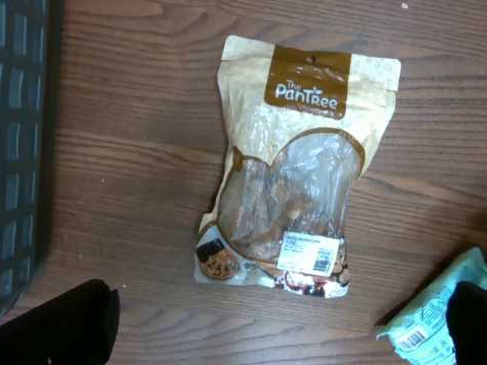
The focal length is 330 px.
Figure out whether the white barcode label near (414, 338) lies left or right of the hand. Reply in plain English.
Confirmed: right.
Along the approach vector, what's the offset from the TCP to the white barcode label near (414, 338)? No need to be exact. Reply in plain English.
I'd say 15 cm.
